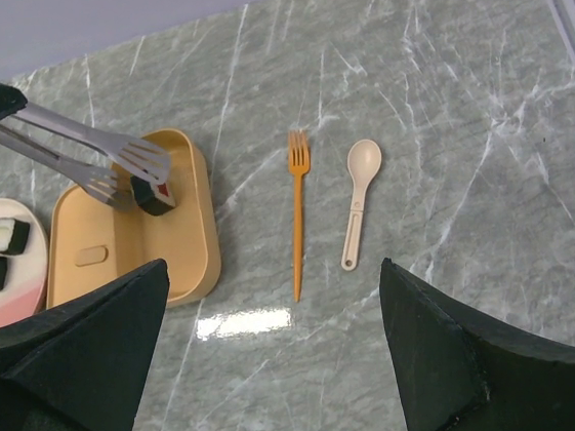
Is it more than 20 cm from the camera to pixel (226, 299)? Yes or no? Yes.
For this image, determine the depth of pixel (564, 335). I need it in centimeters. Pixel (564, 335) sits about 33.2 cm away.
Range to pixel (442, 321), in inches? Depth: 3.5 in.
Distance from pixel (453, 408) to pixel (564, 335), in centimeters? roughly 32.3 cm
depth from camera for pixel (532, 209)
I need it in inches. That's 14.4 in.
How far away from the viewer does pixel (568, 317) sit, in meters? It's about 0.335 m away.
